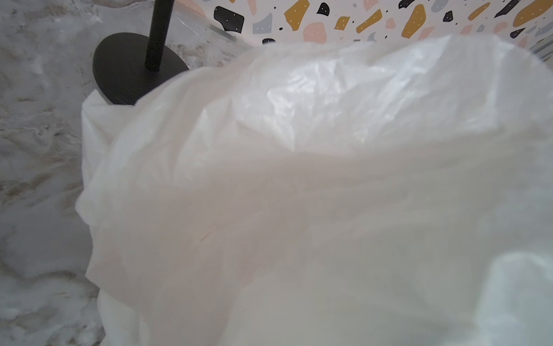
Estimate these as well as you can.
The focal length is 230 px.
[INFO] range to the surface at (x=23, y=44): 235 millimetres
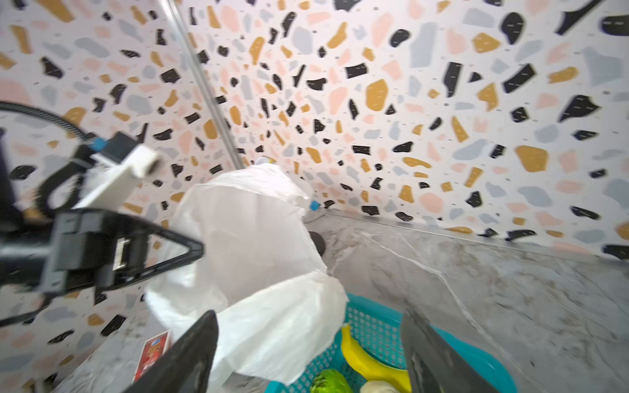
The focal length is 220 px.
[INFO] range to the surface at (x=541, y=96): 370 millimetres
